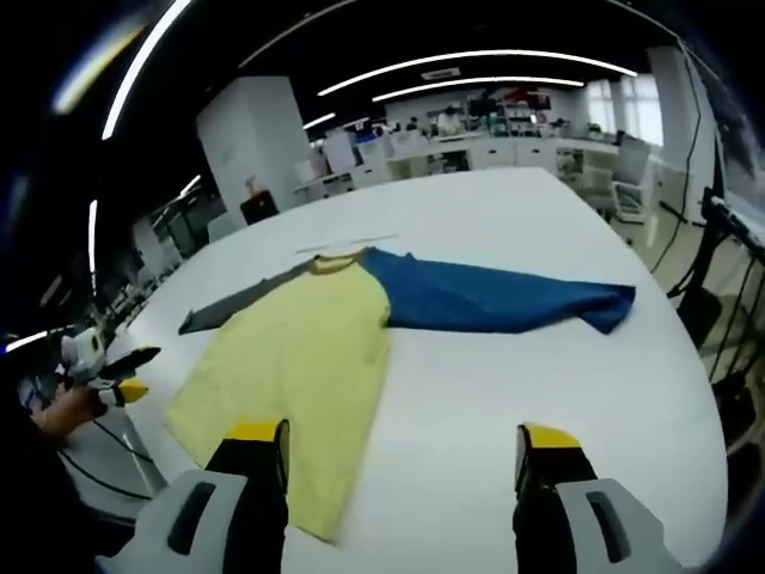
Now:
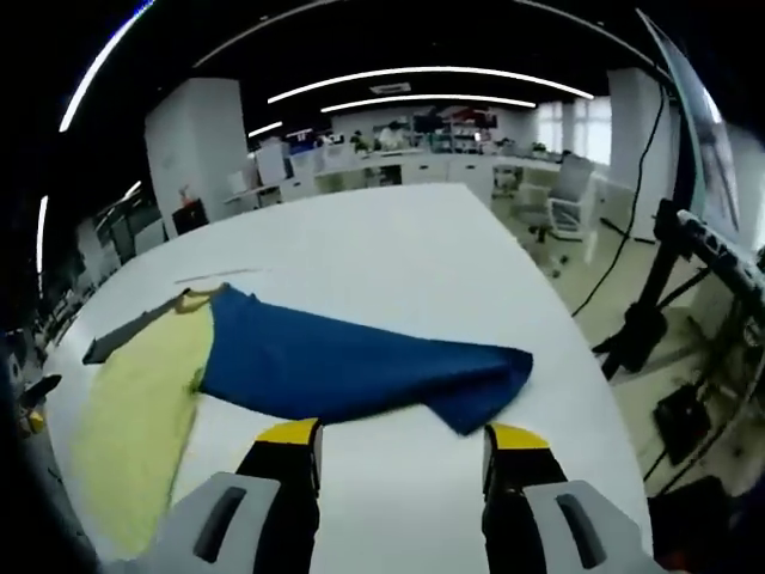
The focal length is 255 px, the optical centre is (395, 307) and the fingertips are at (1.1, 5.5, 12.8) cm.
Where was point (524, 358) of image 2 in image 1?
[629, 290]
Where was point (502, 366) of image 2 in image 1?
[615, 295]
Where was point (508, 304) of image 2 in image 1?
[606, 259]
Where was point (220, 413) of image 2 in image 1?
[420, 339]
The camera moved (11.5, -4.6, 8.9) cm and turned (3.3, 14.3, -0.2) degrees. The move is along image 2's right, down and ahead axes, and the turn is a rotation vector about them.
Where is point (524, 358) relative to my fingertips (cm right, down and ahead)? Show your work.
Same point in image 1: (629, 290)
Lens distortion: too large to triangulate
Depth by eye ~ 18.7 cm
Right of the camera ~ 10.5 cm
Down from the camera ~ 4.1 cm
Offset = (right, down, depth) - fingertips = (10.5, 4.1, 18.7) - (1.1, 5.5, 12.8) = (9.4, -1.4, 5.9) cm
Would the fingertips close on that exact spot? no
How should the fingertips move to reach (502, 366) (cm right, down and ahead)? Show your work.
Same point in image 1: (615, 295)
Lens distortion: too large to triangulate
Depth by eye ~ 18.5 cm
Right of the camera ~ 8.4 cm
Down from the camera ~ 4.7 cm
Offset = (right, down, depth) - fingertips = (8.4, 4.7, 18.5) - (1.1, 5.5, 12.8) = (7.3, -0.8, 5.7) cm
Would the fingertips close on that exact spot? no
